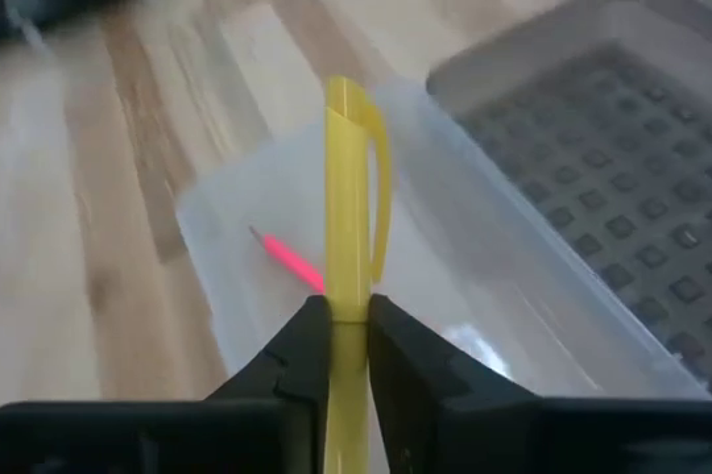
Determine how far the end effector tips are from the yellow pen at <344, 198>. [centimetres]
2.9 centimetres
